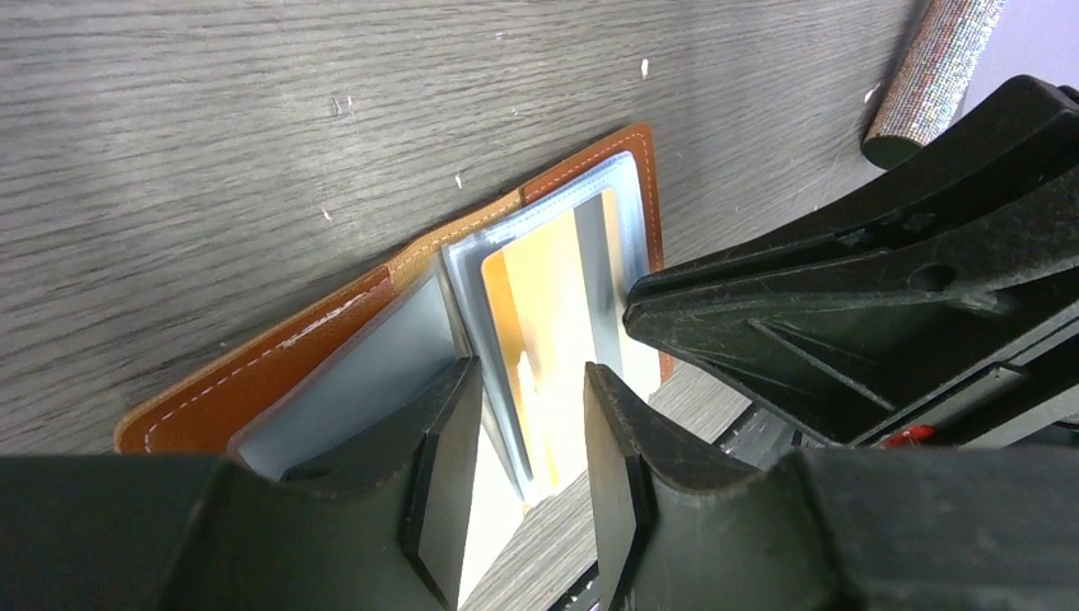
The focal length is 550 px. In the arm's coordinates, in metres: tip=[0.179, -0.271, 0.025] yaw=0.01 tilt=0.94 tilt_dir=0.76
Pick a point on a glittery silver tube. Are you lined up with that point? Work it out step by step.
Glittery silver tube: at (926, 89)
Where the gripper would land if it went straight down: (509, 367)
Error right in the image ≈ 0.310 m
Error up in the image ≈ 0.094 m
Image right, in the arm's axes = (cos(yaw), sin(yaw)) = (cos(0.01), sin(0.01)) = (1.000, 0.010)
Image up, in the arm's axes = (-sin(yaw), cos(yaw)) = (-0.010, 1.000)
Move = error right * image right + error up * image up = 0.310 * (1.000, 0.010) + 0.094 * (-0.010, 1.000) = (0.309, 0.097) m
Goal = tip + move = (0.179, -0.271) + (0.309, 0.097) = (0.488, -0.174) m
Distance to move = sqrt(0.309^2 + 0.097^2) = 0.324 m
Lined up (within 0.02 m)? 0.324 >= 0.02, so no
